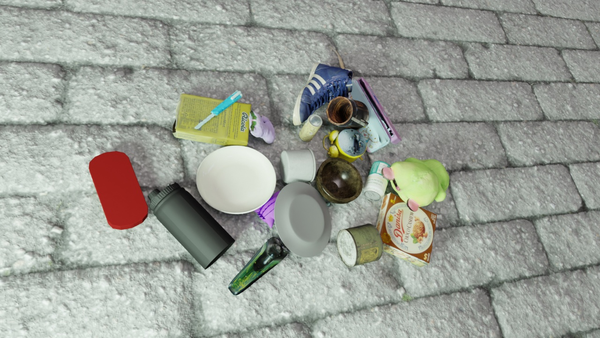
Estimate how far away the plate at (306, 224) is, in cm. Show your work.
Opposite edges: (303, 182), (303, 257)
True size across the view ≈ 17.4 cm
Apparent size = 257 - 182 = 75 px
Focal length ≈ 430 px
Depth = focal length * true size / apparent size = 430 * 17.4 / 75 = 99.8 cm
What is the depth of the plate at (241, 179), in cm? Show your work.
Opposite edges: (195, 179), (276, 179)
True size across the view ≈ 18.8 cm
Apparent size = 276 - 195 = 81 px
Depth = focal length * true size / apparent size = 430 * 18.8 / 81 = 99.8 cm
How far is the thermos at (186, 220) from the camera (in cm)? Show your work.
Opposite edges: (155, 188), (220, 257)
True size across the view ≈ 19.9 cm
Apparent size = sqrt((220 - 155)^2 + (257 - 188)^2) = 95 px
Depth = focal length * true size / apparent size = 430 * 19.9 / 95 = 90.1 cm
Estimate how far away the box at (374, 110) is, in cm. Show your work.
Opposite edges: (358, 78), (384, 146)
True size across the view ≈ 20.6 cm
Apparent size = sqrt((384 - 358)^2 + (146 - 78)^2) = 73 px
Depth = focal length * true size / apparent size = 430 * 20.6 / 73 = 121.3 cm
